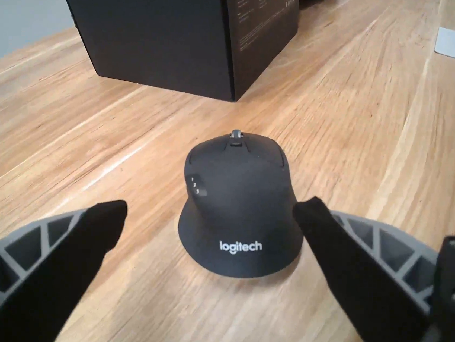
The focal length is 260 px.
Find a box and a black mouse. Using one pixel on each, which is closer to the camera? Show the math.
Box: pixel (191, 10), depth: about 22.1 cm
Black mouse: pixel (239, 229), depth: about 12.3 cm
Compare the depths: 12.3 < 22.1
Closer to the camera: black mouse
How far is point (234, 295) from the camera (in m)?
0.13
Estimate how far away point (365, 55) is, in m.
0.31
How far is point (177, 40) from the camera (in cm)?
25.0
